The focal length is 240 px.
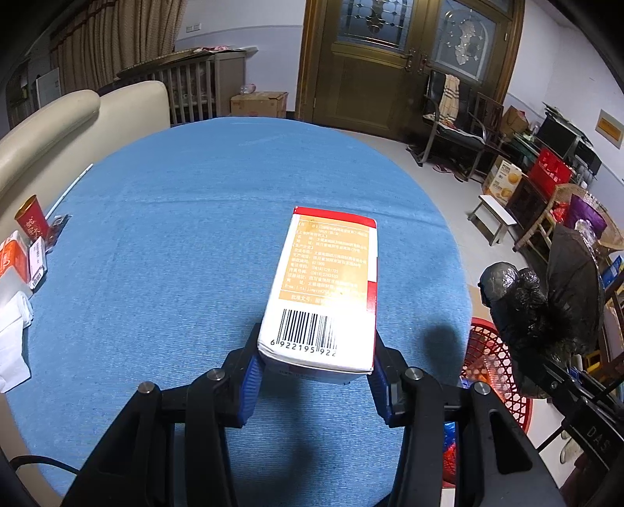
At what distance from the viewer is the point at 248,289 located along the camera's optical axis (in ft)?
0.75

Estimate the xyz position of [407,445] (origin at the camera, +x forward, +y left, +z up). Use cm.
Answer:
(4.6, -2.5, -4.6)

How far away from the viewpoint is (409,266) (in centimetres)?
26.8

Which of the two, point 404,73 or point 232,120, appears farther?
point 404,73

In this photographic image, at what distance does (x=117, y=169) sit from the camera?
1.245 feet

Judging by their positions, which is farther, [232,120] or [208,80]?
[208,80]

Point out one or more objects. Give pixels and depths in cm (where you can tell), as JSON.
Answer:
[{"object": "cream sofa", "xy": [59, 124]}, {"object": "blue table", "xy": [175, 233], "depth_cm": 26.6}, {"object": "orange packet", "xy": [12, 258]}, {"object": "small white box", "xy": [38, 261]}, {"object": "red paper cup", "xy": [31, 222]}, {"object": "basket", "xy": [488, 362], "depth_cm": 30.0}]

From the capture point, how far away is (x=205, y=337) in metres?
0.19

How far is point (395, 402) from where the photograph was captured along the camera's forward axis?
0.213 ft

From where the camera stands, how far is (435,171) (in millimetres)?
1889

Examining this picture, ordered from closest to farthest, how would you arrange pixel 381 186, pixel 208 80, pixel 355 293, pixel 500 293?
pixel 355 293 < pixel 500 293 < pixel 381 186 < pixel 208 80

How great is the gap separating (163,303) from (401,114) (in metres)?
2.74

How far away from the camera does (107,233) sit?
258mm

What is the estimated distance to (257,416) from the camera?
0.16 metres

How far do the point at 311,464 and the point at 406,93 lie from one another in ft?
9.12

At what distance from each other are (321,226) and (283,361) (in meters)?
0.07

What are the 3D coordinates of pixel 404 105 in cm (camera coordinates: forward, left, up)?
(196.8, -98.9, 171.7)

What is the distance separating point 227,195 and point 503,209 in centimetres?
180.5
